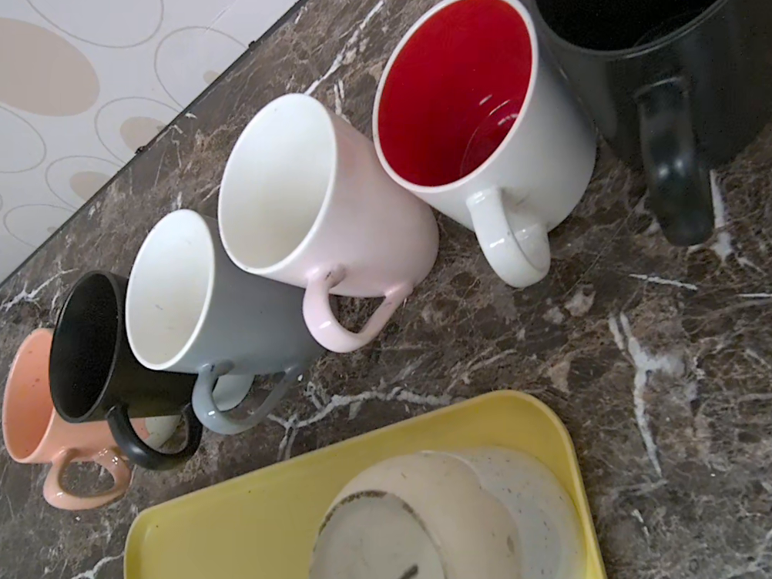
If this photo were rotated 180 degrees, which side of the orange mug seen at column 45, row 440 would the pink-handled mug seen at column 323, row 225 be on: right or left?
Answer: left
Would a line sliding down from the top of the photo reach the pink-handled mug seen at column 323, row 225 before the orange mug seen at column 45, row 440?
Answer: yes
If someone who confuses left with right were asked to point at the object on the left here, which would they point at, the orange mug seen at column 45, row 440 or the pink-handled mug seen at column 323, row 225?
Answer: the pink-handled mug
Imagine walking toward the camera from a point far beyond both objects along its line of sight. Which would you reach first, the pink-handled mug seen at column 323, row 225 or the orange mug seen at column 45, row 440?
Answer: the orange mug
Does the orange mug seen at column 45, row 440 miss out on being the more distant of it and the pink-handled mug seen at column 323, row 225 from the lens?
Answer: no
